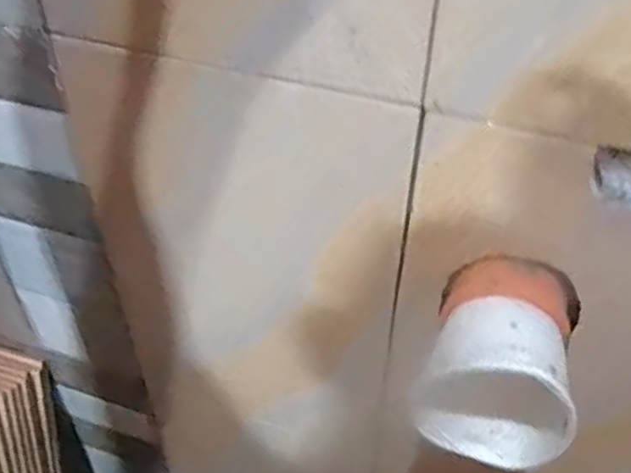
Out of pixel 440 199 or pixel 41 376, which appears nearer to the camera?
pixel 440 199

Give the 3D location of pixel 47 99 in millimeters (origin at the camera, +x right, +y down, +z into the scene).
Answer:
(-151, -77, 378)

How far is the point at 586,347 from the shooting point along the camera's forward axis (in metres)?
0.34

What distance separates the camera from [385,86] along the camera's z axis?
0.958 ft

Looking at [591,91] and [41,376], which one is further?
[41,376]

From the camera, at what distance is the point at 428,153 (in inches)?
12.01

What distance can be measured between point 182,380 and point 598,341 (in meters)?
0.31

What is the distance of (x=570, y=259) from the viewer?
1.030 feet

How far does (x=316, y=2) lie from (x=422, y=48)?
1.93 inches

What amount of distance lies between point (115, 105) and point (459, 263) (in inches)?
7.94

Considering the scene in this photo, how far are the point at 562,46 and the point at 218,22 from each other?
5.90 inches

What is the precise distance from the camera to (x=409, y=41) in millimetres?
276

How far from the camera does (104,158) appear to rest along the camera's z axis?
38.7 centimetres

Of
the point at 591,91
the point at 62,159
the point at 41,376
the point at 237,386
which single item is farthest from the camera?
the point at 41,376

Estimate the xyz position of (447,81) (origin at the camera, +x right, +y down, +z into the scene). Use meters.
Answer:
(0.057, -0.067, 0.280)

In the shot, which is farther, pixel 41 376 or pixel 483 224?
pixel 41 376

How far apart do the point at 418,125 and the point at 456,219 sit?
0.06 meters

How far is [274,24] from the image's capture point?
291 millimetres

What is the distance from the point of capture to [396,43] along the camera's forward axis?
278 mm

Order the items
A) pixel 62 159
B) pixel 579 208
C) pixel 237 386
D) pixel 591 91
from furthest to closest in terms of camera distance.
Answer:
pixel 237 386 → pixel 62 159 → pixel 579 208 → pixel 591 91

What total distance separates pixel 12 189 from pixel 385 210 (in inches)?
10.16

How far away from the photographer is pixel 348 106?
307mm

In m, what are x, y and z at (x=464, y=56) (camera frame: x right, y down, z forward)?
(0.062, -0.075, 0.271)
